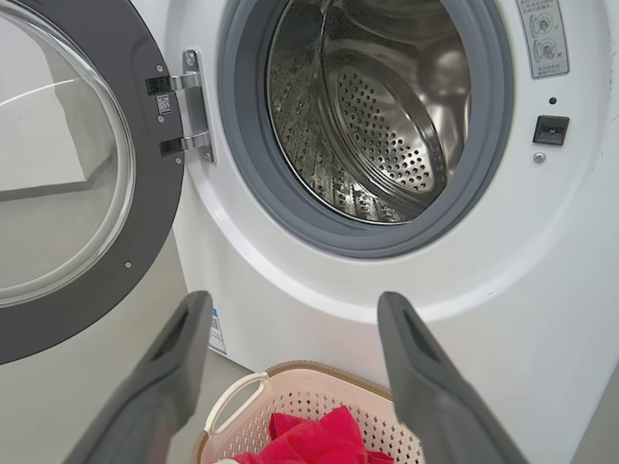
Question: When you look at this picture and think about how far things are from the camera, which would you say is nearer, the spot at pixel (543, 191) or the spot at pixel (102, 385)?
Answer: The spot at pixel (543, 191)

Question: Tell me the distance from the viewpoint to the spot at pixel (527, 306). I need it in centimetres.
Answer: 39.0 cm

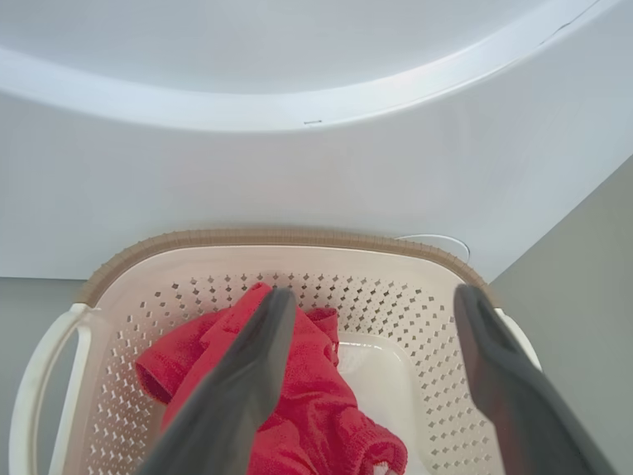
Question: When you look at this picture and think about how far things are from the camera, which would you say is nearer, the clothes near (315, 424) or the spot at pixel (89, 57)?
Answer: The spot at pixel (89, 57)

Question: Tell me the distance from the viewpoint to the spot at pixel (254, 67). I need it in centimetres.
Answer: 21.9 cm

